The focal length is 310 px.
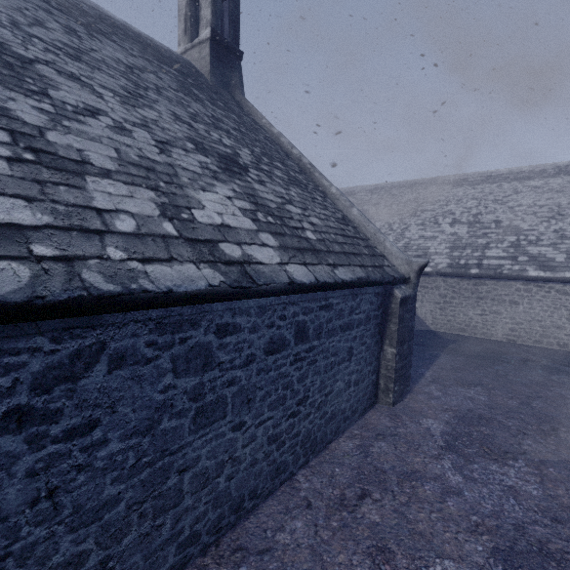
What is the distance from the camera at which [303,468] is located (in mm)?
4718

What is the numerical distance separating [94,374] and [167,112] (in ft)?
15.8

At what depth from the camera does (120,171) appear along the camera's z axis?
3416 mm

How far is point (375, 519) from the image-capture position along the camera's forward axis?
3.77 meters

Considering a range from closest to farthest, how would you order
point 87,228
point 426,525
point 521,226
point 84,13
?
point 87,228 < point 426,525 < point 84,13 < point 521,226

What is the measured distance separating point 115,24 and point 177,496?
388 inches

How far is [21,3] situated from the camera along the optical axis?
503cm

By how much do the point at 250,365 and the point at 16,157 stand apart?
2863mm

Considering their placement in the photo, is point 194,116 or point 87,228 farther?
point 194,116

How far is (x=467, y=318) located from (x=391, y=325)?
976cm

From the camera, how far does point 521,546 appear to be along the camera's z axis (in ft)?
11.2

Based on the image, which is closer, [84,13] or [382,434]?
[382,434]

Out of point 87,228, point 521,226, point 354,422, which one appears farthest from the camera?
point 521,226

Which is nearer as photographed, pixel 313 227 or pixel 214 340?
pixel 214 340

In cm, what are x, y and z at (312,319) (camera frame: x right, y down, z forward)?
(42, 52, 462)

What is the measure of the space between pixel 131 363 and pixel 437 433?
5.67 meters

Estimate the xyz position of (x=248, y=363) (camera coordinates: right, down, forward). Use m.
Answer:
(-0.42, 0.92, 3.63)

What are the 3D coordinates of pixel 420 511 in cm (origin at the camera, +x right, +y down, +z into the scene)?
(175, 293, 390)

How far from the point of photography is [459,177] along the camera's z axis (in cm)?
1982

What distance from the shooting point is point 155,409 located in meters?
2.77

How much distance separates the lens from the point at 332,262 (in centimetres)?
519

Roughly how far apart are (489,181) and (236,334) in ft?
68.6

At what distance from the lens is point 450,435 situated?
5.70 metres
